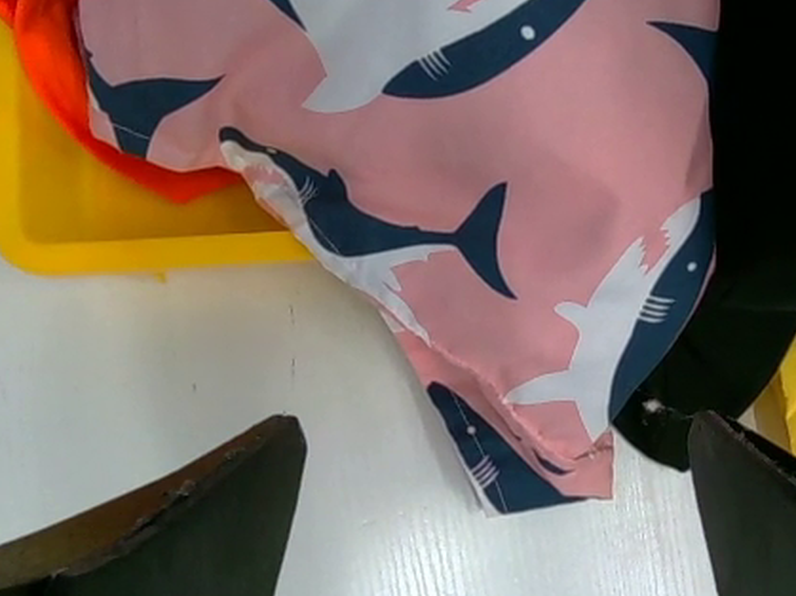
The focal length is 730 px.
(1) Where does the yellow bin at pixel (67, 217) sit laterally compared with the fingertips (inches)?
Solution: 7.2 in left.
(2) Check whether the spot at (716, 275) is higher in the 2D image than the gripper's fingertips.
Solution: Yes.
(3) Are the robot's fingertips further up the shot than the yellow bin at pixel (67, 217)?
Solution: No.
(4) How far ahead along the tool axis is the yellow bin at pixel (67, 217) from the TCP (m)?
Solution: Something like 0.159 m.
